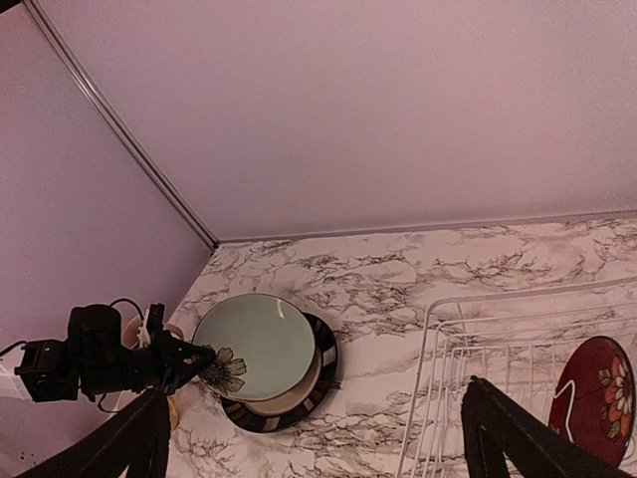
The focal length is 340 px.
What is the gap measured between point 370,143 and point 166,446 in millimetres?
545

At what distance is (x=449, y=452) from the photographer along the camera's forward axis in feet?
1.07

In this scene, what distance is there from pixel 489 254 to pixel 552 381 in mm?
237

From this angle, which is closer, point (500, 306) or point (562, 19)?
point (562, 19)

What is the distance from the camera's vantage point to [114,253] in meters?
0.81

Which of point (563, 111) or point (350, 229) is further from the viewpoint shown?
point (350, 229)

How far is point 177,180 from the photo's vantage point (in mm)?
895

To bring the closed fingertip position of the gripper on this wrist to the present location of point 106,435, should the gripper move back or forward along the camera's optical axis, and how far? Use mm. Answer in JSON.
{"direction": "back", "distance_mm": 29}

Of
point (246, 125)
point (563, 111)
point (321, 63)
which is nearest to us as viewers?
point (563, 111)

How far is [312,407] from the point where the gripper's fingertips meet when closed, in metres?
0.39

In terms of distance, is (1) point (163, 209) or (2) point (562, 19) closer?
(2) point (562, 19)

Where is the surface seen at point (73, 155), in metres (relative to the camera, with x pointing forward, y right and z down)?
(0.717, -0.606, -0.207)

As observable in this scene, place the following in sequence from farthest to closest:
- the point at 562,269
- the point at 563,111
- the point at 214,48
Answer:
1. the point at 214,48
2. the point at 562,269
3. the point at 563,111

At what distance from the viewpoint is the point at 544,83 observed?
356mm

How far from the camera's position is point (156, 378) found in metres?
0.41

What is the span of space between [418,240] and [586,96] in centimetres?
38.4

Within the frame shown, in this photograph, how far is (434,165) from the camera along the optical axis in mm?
539

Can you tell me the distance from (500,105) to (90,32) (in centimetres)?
87.2

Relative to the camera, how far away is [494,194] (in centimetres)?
52.2

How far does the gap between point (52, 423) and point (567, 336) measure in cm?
106.0

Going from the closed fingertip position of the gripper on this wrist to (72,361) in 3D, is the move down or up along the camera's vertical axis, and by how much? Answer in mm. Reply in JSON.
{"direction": "down", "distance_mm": 102}

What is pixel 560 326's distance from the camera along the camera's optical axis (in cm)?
35.7

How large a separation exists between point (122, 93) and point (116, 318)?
0.61 meters

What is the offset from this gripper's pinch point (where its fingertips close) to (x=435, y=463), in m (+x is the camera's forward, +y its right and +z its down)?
(0.232, 0.147, 0.215)

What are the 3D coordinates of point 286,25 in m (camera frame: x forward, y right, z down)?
(0.458, -0.037, -0.324)

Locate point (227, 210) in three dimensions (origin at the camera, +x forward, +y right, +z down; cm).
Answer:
(89.2, -21.9, -7.0)

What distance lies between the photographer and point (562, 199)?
0.46 meters
